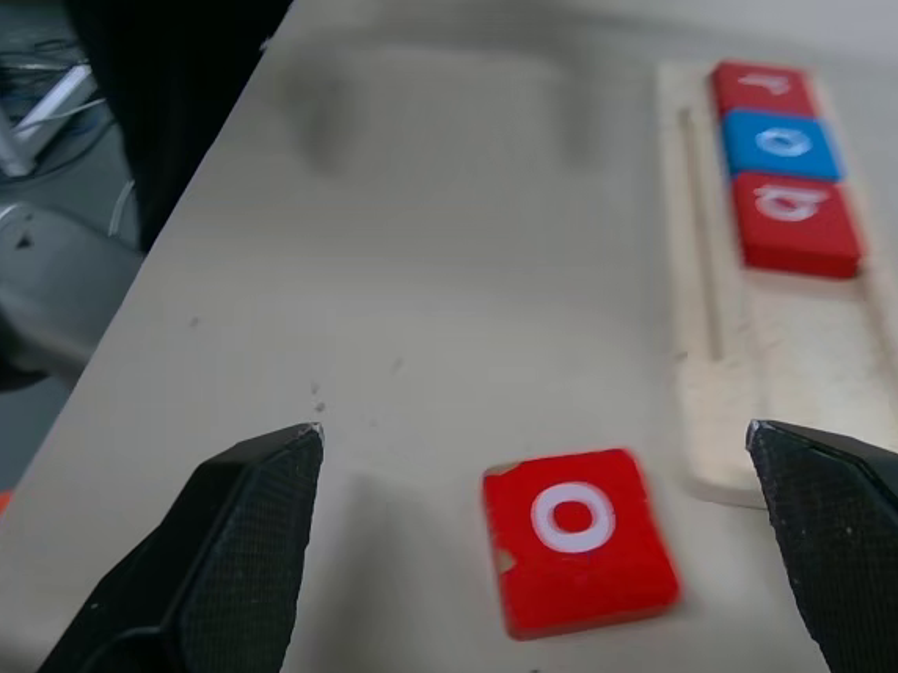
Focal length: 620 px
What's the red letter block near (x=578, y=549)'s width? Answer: 0.029 metres
